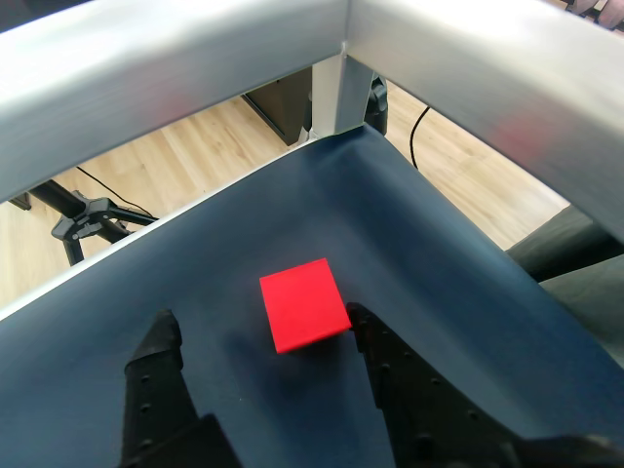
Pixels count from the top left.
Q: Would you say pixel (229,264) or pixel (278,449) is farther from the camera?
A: pixel (229,264)
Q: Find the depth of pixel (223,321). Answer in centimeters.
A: 14.4
